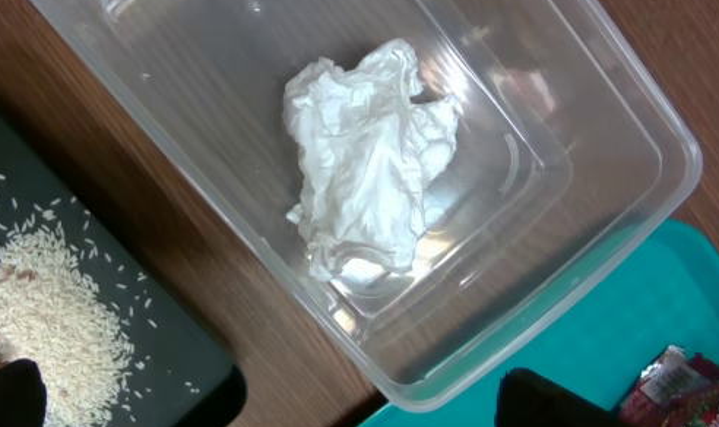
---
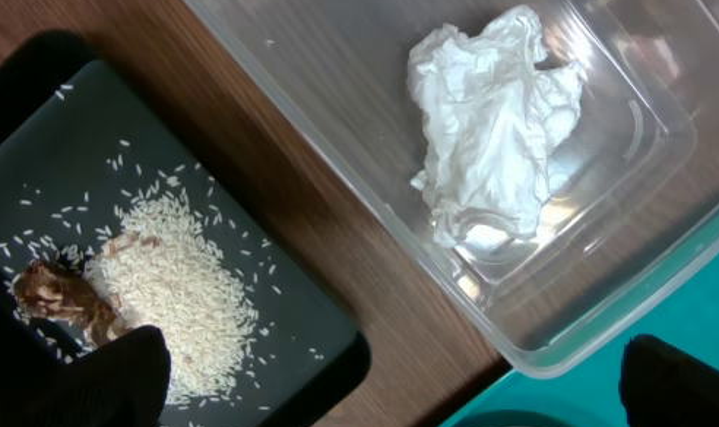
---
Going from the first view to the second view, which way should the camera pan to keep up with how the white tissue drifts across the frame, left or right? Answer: right
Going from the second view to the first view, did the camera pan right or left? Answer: right
